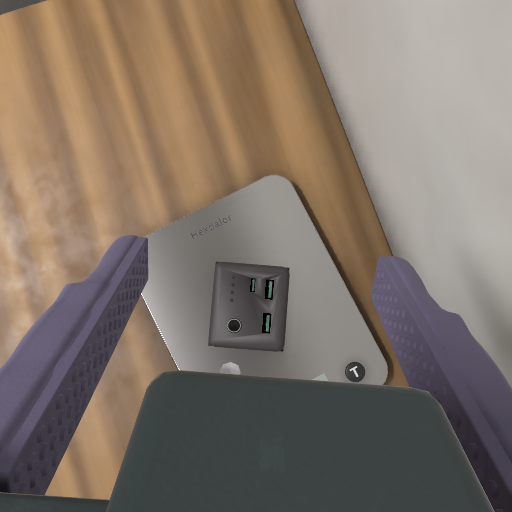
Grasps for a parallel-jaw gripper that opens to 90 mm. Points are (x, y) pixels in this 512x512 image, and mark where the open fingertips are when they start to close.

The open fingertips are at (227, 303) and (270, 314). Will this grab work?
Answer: No

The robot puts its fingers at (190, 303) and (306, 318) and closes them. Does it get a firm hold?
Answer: Yes

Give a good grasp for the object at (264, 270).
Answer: [[197, 302], [300, 310]]

